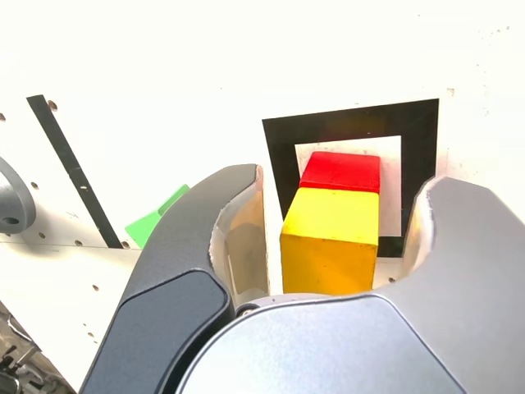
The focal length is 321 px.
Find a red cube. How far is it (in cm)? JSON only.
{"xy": [341, 172], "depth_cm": 17.2}
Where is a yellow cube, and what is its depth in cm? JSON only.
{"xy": [330, 238], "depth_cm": 13.1}
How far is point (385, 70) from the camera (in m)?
0.163
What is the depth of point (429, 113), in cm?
16.7
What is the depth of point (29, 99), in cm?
25.1
